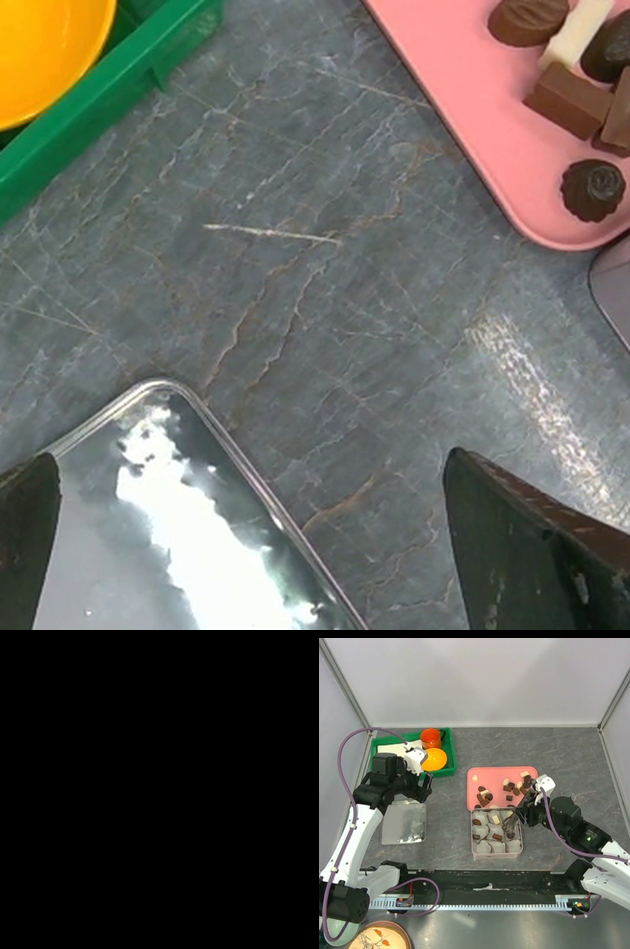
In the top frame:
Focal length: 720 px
Prompt: Is the target, the lid @ (196, 616), left or right of where the fingers are?
A. right B. left
Response: B.

Prompt: By how much should the gripper move forward to bring its tips level with the lid @ (196, 616)?
A. 0.053 metres B. 0.035 metres
Response: A.

